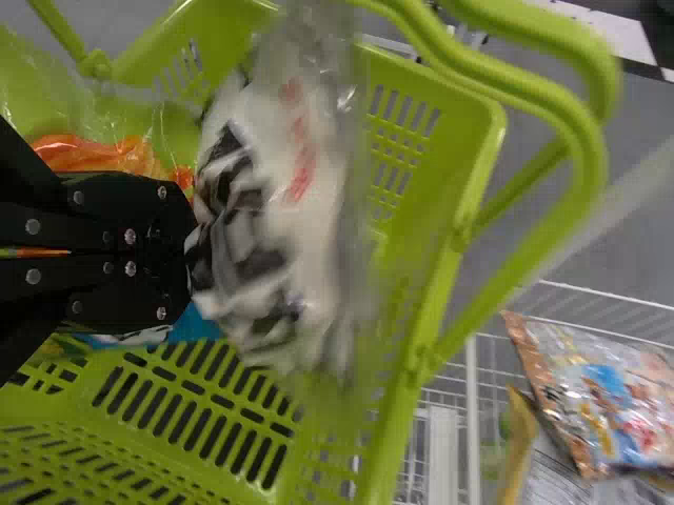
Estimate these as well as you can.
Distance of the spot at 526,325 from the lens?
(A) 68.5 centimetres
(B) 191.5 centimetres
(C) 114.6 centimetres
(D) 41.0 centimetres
(D) 41.0 centimetres
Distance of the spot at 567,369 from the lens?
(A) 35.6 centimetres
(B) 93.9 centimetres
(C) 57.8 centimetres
(A) 35.6 centimetres
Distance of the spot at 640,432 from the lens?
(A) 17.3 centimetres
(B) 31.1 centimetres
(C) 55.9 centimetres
(B) 31.1 centimetres
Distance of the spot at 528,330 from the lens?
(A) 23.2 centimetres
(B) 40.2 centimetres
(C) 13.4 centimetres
(B) 40.2 centimetres
